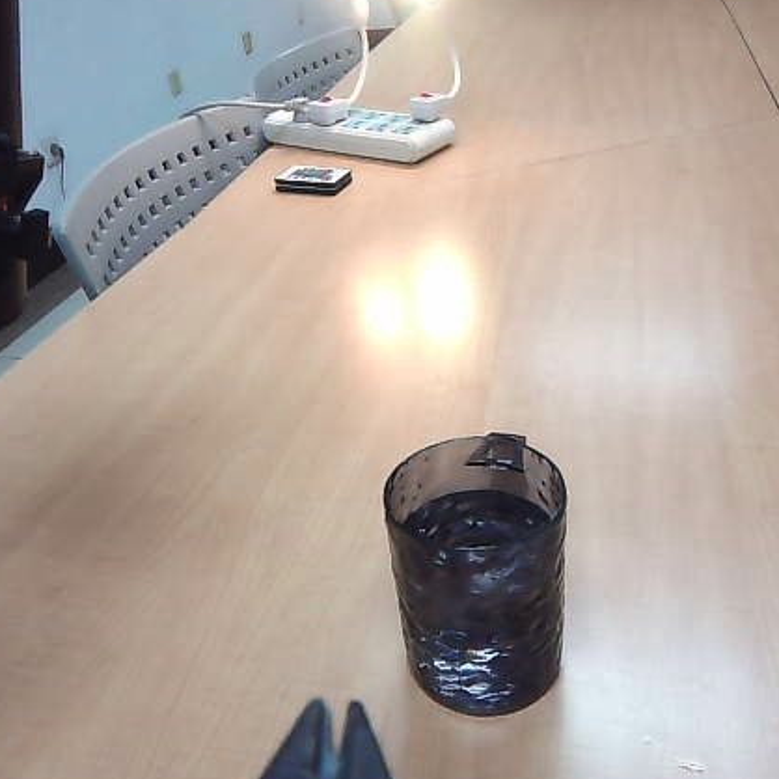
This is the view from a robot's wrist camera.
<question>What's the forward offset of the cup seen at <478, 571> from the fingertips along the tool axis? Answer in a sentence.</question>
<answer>Projected onto the approach axis, the distance from the fingertips to the cup seen at <478, 571> comes to 7.2 in.</answer>
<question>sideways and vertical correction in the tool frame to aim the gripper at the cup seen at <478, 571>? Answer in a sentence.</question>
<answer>To line the gripper up with the cup seen at <478, 571> in its own frame, it should move 1.3 in to the right and 6.0 in down.</answer>
